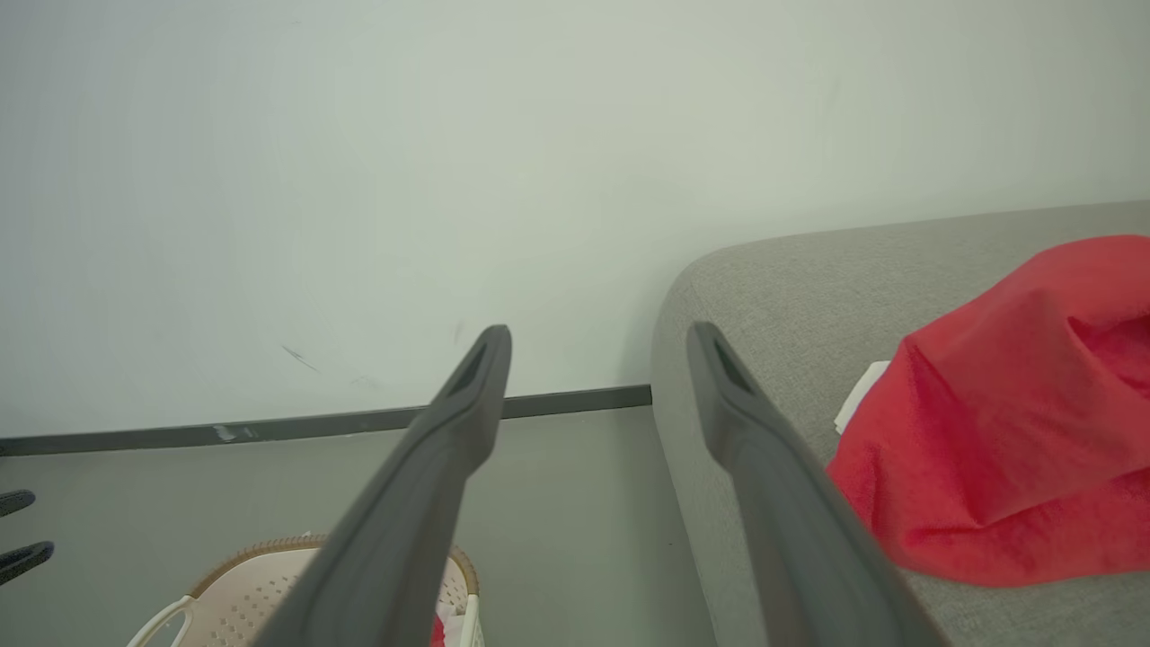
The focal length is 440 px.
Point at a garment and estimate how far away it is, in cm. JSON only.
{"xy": [988, 470], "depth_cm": 18.2}
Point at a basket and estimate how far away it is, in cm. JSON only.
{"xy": [229, 603], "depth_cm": 41.7}
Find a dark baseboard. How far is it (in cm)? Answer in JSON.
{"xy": [624, 396], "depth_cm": 74.2}
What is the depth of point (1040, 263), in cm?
17.5
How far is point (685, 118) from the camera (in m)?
0.499
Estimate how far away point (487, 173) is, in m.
0.527
